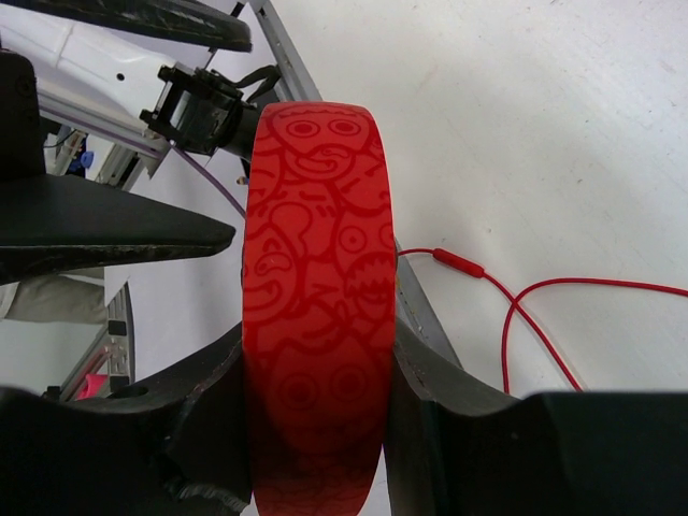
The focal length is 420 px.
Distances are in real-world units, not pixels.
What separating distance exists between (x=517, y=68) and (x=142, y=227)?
0.31 m

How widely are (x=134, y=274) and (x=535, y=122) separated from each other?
735 millimetres

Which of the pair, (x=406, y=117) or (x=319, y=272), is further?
(x=406, y=117)

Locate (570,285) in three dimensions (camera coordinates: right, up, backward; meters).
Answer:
(0.142, -0.013, -0.264)

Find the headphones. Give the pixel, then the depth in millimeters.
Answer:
(314, 270), 101 millimeters

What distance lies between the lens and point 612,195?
10.12 inches

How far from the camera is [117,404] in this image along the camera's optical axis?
0.196ft

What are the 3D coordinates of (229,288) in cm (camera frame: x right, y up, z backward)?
(-14.8, -3.1, -54.3)

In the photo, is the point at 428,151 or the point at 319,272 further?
the point at 428,151

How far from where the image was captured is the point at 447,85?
36.2cm

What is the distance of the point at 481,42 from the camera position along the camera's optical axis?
13.64 inches

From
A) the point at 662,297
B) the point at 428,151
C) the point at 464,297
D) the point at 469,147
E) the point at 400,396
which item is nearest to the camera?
the point at 400,396

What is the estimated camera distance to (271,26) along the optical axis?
614 millimetres

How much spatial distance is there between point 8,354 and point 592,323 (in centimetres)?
157.7

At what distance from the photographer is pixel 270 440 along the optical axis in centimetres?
10.1

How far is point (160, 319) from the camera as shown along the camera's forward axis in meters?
0.67

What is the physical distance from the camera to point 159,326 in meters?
0.67

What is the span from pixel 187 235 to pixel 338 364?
0.06 meters
